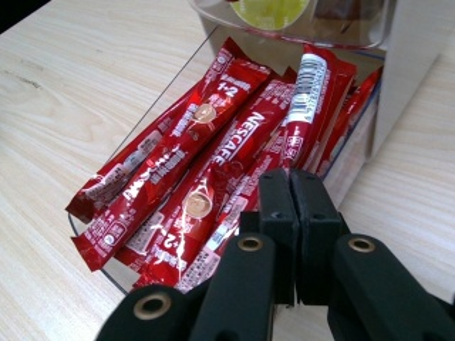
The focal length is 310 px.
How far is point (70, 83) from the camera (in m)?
0.365
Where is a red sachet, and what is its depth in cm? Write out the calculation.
Position in the image: (100, 191)
Edges: (75, 216), (236, 45)
Apparent size = sqrt((236 - 75)^2 + (216 - 45)^2) = 235 px
Real size ≈ 14.4 cm
Depth = focal length * real size / apparent size = 310 * 14.4 / 235 = 19.0 cm
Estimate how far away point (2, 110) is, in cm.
36.5
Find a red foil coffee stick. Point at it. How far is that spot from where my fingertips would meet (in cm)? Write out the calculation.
Where the fingertips would meet: at (279, 188), depth ≈ 11.2 cm
Red foil coffee stick: at (211, 110), depth ≈ 18.0 cm
Ahead = object depth - fingertip depth = 18.0 - 11.2 = 6.8 cm
Right of the fingertips ≈ -3.5 cm
Down from the fingertips ≈ -4.2 cm
Total distance = sqrt(ahead^2 + right^2 + down^2) = sqrt(6.8^2 + (-3.5)^2 + (-4.2)^2) = 8.7 cm
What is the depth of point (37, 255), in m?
0.239
